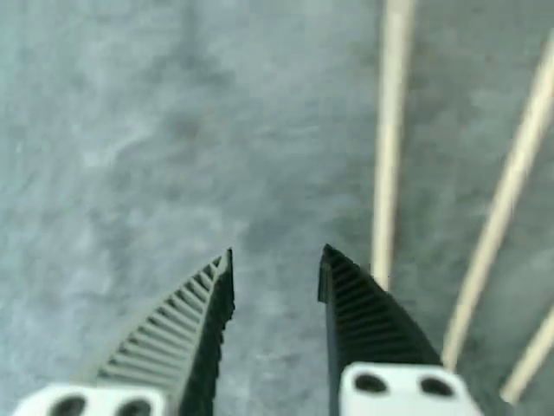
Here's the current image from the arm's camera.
How far does the single wooden chopstick at [389, 130] lie from the point of view of this shot? -> 149 millimetres.
Which lies at a shorter distance from the camera: the surface at [517, 147] or the surface at [181, 381]? -> The surface at [181, 381].
Checking: how far is the single wooden chopstick at [389, 130] from the surface at [525, 31]? -> 61 millimetres.
What's the camera's distance to the surface at [273, 180]? -> 154 millimetres.
Please report the distance between the lens and the surface at [525, 31]. -> 145 millimetres.
Tell me how far into the scene the surface at [459, 63] sits, measured from the camera. -> 147 millimetres.
